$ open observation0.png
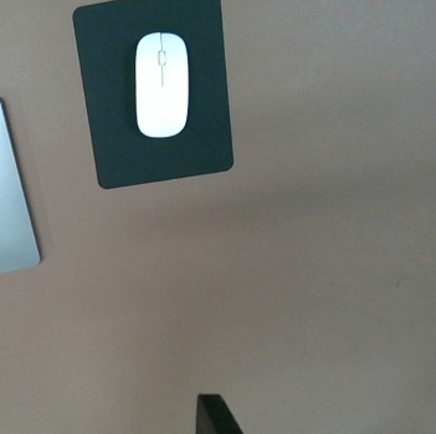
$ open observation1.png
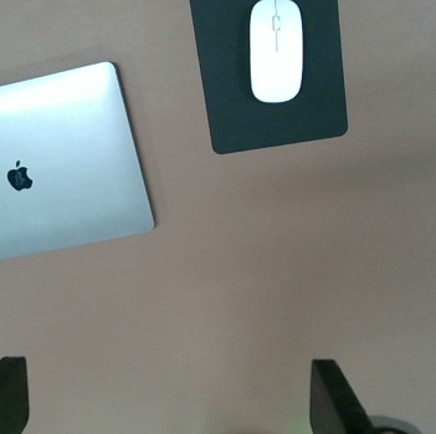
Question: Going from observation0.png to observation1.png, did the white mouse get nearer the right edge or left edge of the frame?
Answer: right edge

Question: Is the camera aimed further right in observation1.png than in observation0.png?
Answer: no

